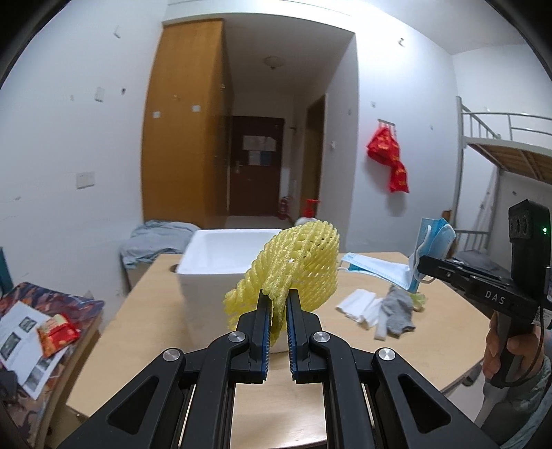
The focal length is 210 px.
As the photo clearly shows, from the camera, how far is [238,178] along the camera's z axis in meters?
4.068

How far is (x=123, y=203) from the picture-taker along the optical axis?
1.260 m

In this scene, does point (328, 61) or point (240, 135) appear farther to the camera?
point (240, 135)

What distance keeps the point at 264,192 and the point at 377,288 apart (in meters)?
3.915

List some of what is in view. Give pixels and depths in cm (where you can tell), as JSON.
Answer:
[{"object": "white foam box", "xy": [221, 263], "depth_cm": 41.6}, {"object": "white folded tissue", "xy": [359, 304], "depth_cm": 45.2}, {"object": "pale wooden table", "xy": [368, 343], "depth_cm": 34.2}, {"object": "yellow foam net", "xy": [297, 266]}, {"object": "grey sock", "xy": [397, 311], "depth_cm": 40.6}]

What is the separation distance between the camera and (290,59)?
79.73 inches

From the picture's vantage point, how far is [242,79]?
2806 mm

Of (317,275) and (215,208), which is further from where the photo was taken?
(215,208)

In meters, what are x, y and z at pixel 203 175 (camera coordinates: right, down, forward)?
(-0.610, -0.532, 1.618)

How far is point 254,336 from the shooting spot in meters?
0.081

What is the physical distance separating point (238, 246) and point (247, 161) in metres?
3.943

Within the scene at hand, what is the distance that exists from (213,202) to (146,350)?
6.767ft

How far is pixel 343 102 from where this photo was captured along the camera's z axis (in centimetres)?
175.1

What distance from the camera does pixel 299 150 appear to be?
3335 millimetres

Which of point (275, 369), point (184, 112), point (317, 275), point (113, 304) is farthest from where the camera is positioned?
point (184, 112)

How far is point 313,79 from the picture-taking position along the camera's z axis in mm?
2491

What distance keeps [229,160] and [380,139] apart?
310.0 cm

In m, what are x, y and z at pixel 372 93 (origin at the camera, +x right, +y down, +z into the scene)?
(0.862, -1.330, 1.445)
